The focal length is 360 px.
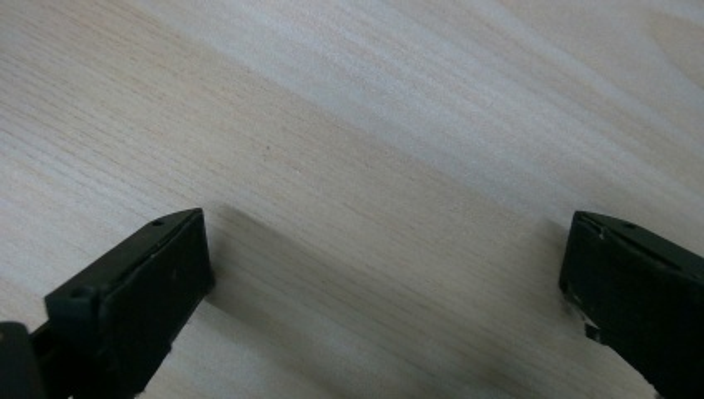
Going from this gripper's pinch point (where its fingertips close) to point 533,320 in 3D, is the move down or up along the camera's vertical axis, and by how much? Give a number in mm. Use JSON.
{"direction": "down", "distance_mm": 24}

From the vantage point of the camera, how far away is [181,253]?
7.3 cm

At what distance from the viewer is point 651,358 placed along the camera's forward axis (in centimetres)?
6.4

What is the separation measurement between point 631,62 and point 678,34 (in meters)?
0.015

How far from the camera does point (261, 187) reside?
98 millimetres

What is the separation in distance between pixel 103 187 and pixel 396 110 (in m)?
0.083

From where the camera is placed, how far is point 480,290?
0.097 metres

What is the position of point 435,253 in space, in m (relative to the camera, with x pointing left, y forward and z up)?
(-0.023, 0.097, -0.014)

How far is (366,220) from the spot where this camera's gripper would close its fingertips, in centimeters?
1.6

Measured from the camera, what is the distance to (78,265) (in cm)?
9.8

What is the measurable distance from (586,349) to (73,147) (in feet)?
0.494

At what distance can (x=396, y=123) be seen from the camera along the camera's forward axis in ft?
0.322

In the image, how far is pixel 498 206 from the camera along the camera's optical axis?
0.097 meters

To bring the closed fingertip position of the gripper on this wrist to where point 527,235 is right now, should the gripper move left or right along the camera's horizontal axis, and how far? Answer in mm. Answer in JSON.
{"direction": "right", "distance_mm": 39}

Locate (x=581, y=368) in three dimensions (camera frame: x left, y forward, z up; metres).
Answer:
(-0.062, 0.096, -0.045)

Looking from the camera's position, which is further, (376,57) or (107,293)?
(376,57)

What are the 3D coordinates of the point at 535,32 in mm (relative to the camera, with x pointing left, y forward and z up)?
(-51, 98, 46)

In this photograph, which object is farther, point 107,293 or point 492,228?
point 492,228

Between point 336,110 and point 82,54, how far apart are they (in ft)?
0.239

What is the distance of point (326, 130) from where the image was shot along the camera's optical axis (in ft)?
0.323

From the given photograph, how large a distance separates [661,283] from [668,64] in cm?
7.3

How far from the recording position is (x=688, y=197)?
9.7 centimetres

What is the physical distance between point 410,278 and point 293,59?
2.68 inches

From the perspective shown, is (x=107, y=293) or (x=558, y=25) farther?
(x=558, y=25)

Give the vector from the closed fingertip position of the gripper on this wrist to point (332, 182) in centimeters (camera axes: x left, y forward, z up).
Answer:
(1.4, -1.4, 1.3)
